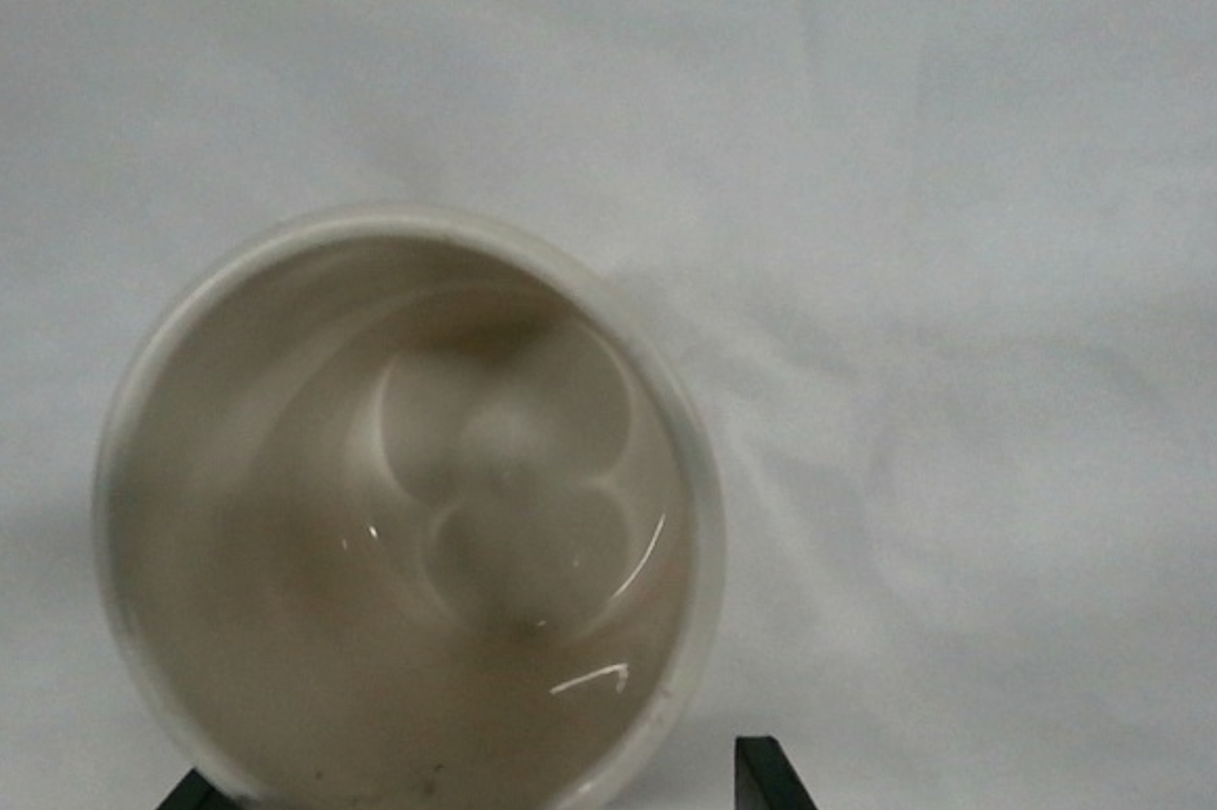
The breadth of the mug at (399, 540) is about 4.5in.
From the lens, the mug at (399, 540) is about 7.1in away.
